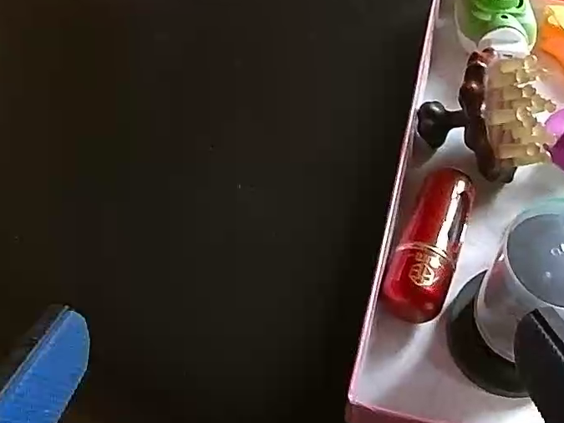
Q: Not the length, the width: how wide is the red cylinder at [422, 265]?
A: 25 mm
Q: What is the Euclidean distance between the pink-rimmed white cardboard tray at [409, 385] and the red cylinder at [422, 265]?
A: 48 mm
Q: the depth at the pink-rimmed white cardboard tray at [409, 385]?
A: 182 mm
